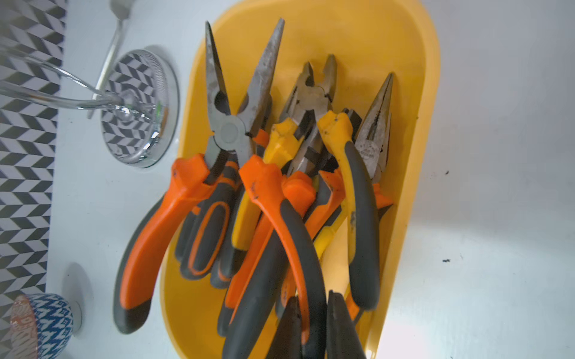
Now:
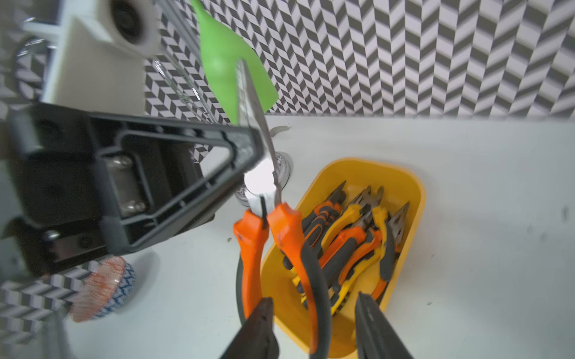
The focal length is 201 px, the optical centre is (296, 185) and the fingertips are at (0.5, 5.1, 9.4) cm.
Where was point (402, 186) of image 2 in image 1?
[375, 34]
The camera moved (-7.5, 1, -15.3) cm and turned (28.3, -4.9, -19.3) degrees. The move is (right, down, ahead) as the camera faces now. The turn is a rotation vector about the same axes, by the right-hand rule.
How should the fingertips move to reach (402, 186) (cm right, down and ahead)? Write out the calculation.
Match in image 1: (375, 34)
Lens distortion: small
Corrected for the turn = (375, 34) rotated by (-28.3, 4.9, 19.3) degrees = (405, 180)
Parallax in y = 180 − 186 = -6 px, too small to triangulate
Depth ≈ 29.9 cm
Right of the camera = (x − centre x) × depth ÷ focal length = (402 − 296) × 29.9 ÷ 201 = 15.8 cm
Down from the camera = (y − centre y) × depth ÷ focal length = (186 − 185) × 29.9 ÷ 201 = 0.1 cm
From the fingertips = (right, down, depth) − fingertips = (15.8, 0.1, 29.9) − (0.5, 5.1, 9.4) = (15.3, -5.0, 20.5) cm
Between the fingers? no
